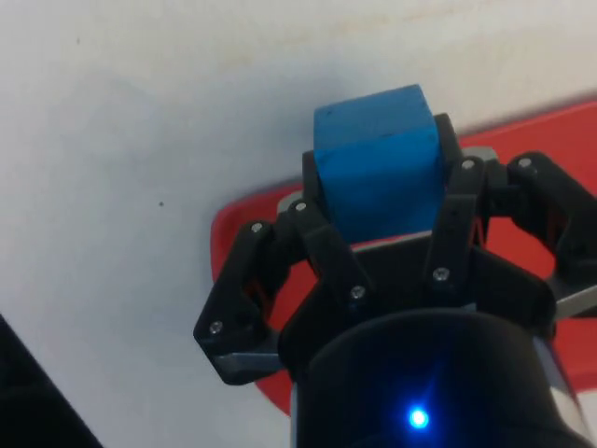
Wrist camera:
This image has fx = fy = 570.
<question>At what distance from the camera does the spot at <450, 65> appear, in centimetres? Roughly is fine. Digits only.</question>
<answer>33</answer>
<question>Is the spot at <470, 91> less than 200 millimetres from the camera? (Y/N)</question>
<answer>N</answer>
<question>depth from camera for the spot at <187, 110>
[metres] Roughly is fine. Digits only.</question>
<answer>0.35</answer>
